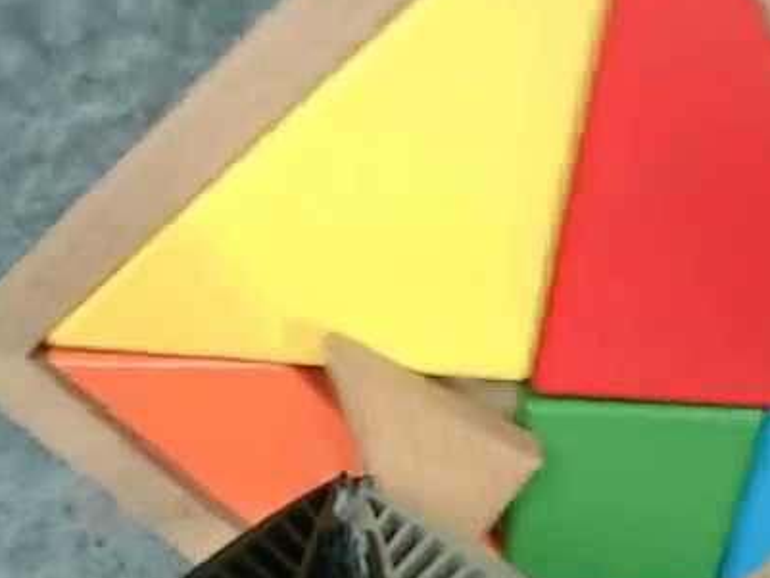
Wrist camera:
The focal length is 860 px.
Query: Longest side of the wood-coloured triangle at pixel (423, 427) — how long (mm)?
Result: 30 mm
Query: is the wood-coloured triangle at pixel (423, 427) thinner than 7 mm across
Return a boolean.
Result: false
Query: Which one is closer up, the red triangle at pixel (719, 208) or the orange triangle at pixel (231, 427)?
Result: the red triangle
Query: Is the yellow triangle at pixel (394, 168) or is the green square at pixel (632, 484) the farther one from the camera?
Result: the green square
